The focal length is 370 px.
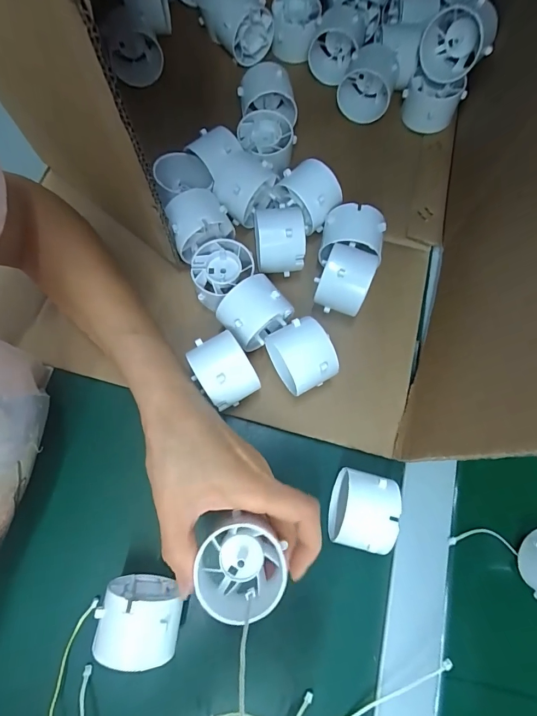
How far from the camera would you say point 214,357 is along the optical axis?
252 mm

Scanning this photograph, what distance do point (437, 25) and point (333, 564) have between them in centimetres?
44.7

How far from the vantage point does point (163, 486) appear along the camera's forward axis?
207 mm

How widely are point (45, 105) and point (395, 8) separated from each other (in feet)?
1.119

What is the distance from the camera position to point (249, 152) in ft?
1.005

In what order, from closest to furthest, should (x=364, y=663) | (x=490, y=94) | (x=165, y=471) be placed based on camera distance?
1. (x=165, y=471)
2. (x=364, y=663)
3. (x=490, y=94)

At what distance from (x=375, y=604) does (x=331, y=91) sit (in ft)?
1.458

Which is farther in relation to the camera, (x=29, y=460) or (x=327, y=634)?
(x=327, y=634)

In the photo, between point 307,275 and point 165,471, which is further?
point 307,275

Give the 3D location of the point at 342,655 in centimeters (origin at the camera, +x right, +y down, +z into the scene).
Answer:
(5.2, 21.0, 26.0)

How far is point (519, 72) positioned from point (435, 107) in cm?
6.6

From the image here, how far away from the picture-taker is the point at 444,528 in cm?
27.6

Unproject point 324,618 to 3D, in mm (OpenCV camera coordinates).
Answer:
(41, 193, 273)

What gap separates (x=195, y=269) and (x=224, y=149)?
101mm

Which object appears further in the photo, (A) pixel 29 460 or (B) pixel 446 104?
(B) pixel 446 104

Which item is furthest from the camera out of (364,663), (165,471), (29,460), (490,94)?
(490,94)

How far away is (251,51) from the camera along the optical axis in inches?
14.17

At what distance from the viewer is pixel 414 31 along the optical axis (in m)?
0.337

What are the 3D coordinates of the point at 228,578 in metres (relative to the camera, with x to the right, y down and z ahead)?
(-0.024, 0.133, 0.221)

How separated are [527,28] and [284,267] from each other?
26.9 centimetres

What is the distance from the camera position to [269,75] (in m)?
0.303

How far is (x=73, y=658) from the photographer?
247 mm

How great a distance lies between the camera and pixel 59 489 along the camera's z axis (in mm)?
282
